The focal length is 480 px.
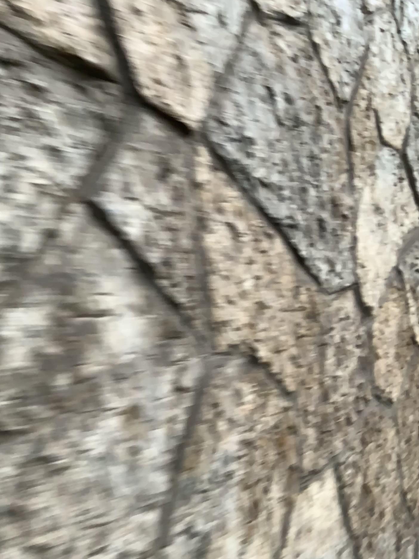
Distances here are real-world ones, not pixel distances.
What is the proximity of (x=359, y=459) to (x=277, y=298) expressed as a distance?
516 millimetres

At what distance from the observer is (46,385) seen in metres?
0.54

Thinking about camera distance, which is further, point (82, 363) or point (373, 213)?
point (373, 213)

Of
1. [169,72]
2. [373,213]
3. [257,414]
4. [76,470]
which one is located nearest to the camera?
[76,470]

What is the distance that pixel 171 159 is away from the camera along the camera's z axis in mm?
706

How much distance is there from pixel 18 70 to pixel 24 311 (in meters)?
0.27

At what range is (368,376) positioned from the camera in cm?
119

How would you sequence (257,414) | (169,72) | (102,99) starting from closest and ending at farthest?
1. (102,99)
2. (169,72)
3. (257,414)

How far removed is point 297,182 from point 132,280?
0.45m

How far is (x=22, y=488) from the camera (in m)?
0.52

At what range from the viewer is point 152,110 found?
68 centimetres

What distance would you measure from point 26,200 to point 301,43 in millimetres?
725

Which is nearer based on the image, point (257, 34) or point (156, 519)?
point (156, 519)

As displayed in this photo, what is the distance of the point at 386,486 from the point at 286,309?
68 cm

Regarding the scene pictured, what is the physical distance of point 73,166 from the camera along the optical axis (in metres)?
0.59

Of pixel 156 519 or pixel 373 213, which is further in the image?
pixel 373 213

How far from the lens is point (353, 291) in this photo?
112 cm

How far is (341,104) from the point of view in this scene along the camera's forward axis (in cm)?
112

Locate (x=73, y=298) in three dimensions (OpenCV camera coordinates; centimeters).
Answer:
(-16, 2, 58)

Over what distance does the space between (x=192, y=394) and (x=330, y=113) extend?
0.72 m

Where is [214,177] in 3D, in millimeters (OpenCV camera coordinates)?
(8, -165, 776)

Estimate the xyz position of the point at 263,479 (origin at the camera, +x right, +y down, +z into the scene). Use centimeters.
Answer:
(9, 35, 84)

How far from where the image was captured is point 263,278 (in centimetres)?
86
